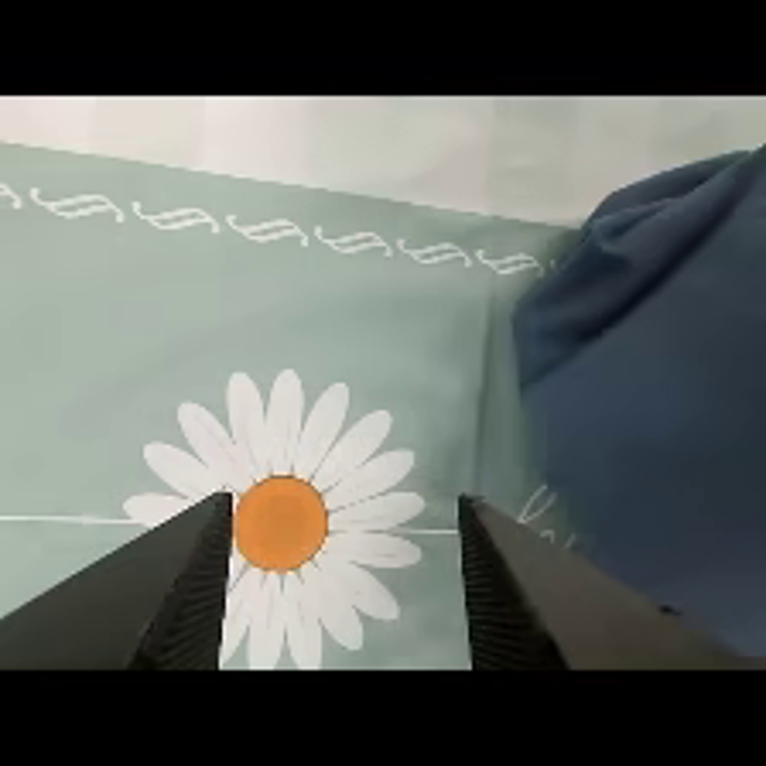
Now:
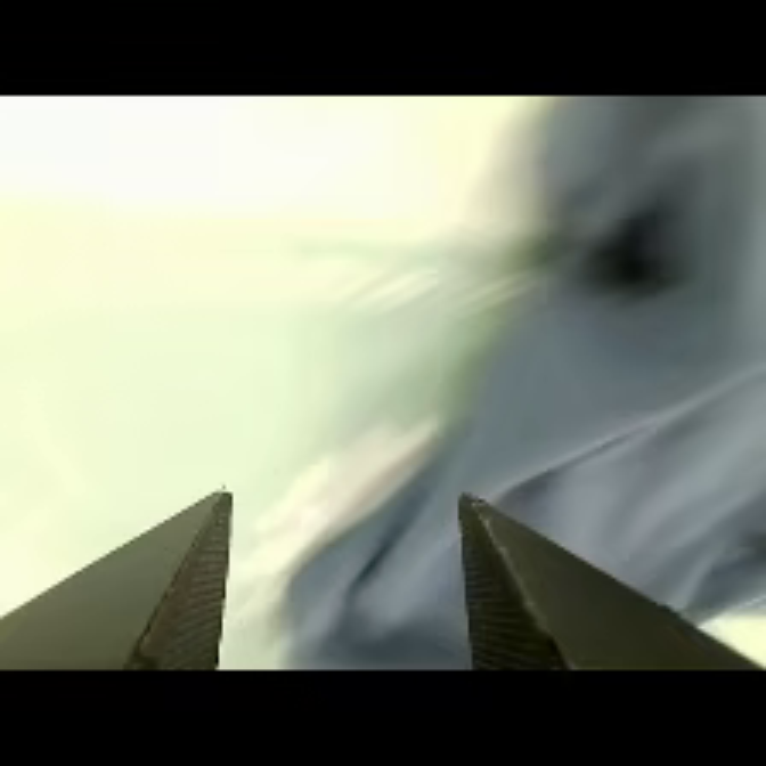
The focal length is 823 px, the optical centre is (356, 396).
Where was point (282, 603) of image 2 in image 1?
hidden
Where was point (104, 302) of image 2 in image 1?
out of view
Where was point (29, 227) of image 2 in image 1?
out of view
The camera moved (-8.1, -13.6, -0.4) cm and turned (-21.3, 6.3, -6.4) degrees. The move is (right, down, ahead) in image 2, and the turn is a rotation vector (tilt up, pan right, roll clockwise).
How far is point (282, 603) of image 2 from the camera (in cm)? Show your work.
Match in image 1: hidden, so can't triangulate
Depth by eye ≈ 30.7 cm
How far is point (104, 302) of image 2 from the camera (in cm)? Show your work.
Match in image 1: out of view, so can't triangulate
Depth by eye ≈ 23.4 cm
